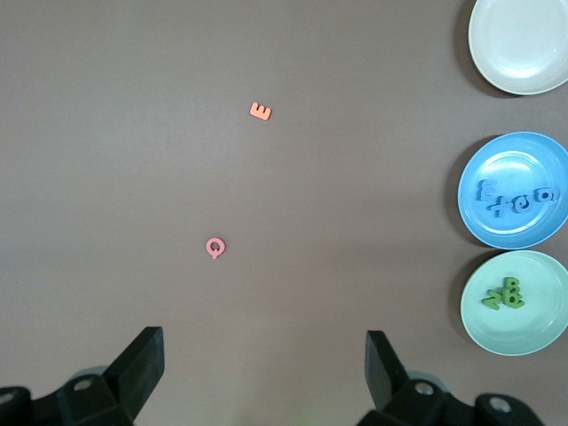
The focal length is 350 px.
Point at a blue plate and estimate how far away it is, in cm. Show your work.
Pixel: (513, 182)
Edge pixels: (512, 133), (512, 248)
Size in pixels = 248 - 133 = 115 px
Actual size: about 19.5 cm
Distance from the camera = focal length * actual size / size in pixels = 350 * 19.5 / 115 = 59.3 cm
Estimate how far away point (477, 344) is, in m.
0.641
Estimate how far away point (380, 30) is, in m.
0.560
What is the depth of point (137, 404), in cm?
12.6
